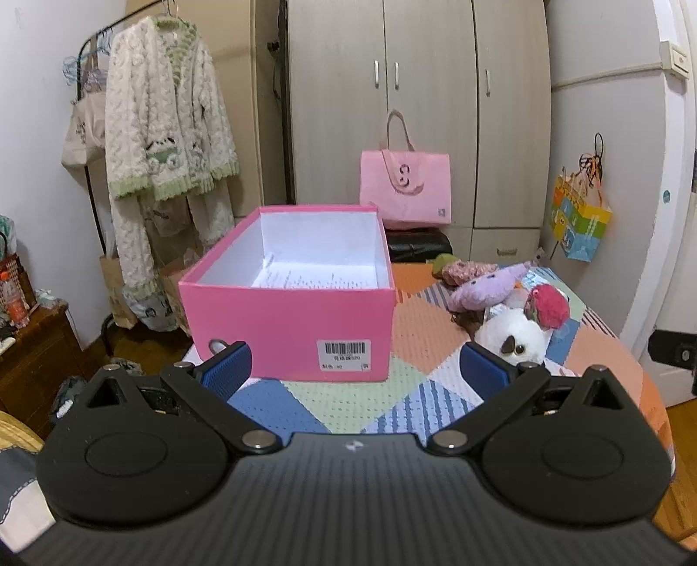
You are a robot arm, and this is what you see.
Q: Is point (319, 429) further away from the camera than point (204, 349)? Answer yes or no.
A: No.
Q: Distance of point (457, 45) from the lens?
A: 971mm.
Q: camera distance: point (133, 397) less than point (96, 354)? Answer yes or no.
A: Yes.
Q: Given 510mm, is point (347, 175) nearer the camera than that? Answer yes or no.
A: No.
